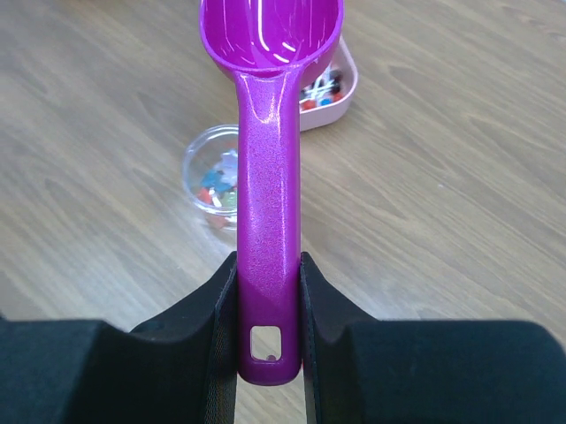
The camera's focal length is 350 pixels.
The camera sees the point at (449, 31) at a depth of 42.4 centimetres.
The point at (256, 215) sits 11.7 centimetres from the camera.
Ranking the point at (243, 160) and the point at (366, 260) by depth, the farther comes out as the point at (366, 260).
The camera sees the point at (205, 211) at a depth of 34.9 centimetres.
The distance separating the point at (366, 260) and the point at (449, 31) is roughly 31.1 centimetres.
Measured in 3D, the distance from the point at (205, 211) to the point at (80, 281) is 13.5 centimetres.
The point at (243, 160) and the point at (232, 243) sit about 22.8 centimetres from each other.
The camera's distance to the point at (232, 243) comes out to 34.0 centimetres.
